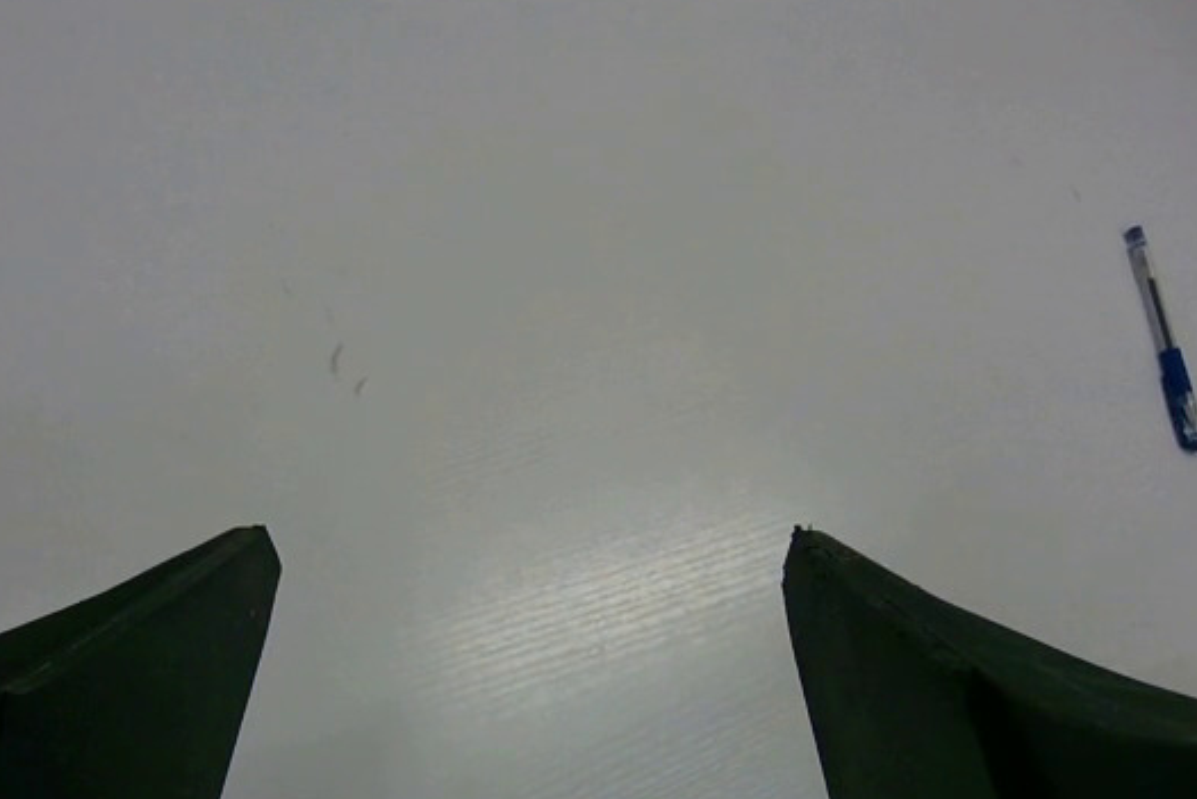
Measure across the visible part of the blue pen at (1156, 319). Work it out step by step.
Physical span ≈ 14.7 cm
Opposite edges: (1131, 230), (1195, 451)
Span in the image = √((1195 - 1131)² + (451 - 230)²) = 230 px
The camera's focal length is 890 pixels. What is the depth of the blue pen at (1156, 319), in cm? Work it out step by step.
Distance = focal length × physical span / span in the image = 890 × 14.7 / 230 = 56.9 cm
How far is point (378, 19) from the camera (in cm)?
46.4
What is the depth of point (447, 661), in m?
0.377
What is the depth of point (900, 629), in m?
0.099
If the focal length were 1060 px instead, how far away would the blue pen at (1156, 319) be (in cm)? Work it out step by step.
Distance = focal length × physical span / span in the image = 1060 × 14.7 / 230 = 67.7 cm
